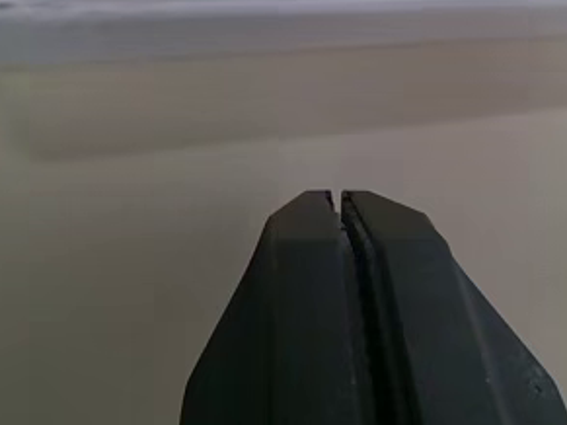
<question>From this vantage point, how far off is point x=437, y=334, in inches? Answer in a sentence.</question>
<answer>Point x=437, y=334 appears at a camera distance of 2.6 inches.</answer>
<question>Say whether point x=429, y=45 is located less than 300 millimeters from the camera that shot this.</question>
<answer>Yes</answer>
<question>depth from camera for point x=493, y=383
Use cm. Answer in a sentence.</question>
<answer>Point x=493, y=383 lies at roughly 6.5 centimeters from the camera.</answer>
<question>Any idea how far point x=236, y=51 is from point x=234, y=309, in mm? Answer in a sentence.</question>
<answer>Measured in 3D, the distance from point x=236, y=51 to point x=234, y=309 is 40 millimeters.</answer>
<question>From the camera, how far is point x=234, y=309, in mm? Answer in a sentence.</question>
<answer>Seen from the camera, point x=234, y=309 lies at a depth of 73 millimeters.</answer>
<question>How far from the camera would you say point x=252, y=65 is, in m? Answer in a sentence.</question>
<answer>Along the camera's viewing axis, point x=252, y=65 is 0.101 meters out.</answer>
